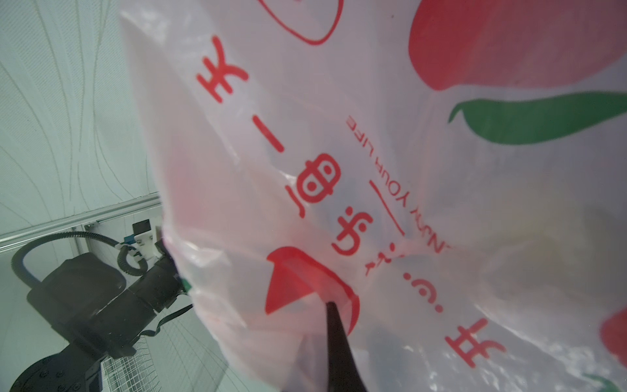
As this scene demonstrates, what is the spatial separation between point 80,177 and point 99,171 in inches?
1.34

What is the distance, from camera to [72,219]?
581 millimetres

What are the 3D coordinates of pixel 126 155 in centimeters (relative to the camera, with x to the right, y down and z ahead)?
(-48.8, -8.1, 54.4)

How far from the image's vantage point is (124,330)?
0.254m

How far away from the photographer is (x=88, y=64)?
375 mm

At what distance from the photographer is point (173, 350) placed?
0.571 metres

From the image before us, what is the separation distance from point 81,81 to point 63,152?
0.552 feet

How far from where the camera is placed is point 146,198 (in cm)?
67.2

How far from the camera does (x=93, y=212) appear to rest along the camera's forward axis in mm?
605

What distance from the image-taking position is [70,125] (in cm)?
42.4

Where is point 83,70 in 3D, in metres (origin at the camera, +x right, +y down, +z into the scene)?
(-0.412, -0.193, 0.377)

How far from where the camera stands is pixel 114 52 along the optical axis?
1.252 ft

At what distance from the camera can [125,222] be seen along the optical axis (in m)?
0.666

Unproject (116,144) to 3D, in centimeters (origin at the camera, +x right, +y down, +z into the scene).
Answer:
(-47.7, -10.0, 50.4)

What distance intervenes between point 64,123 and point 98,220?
32.7 centimetres
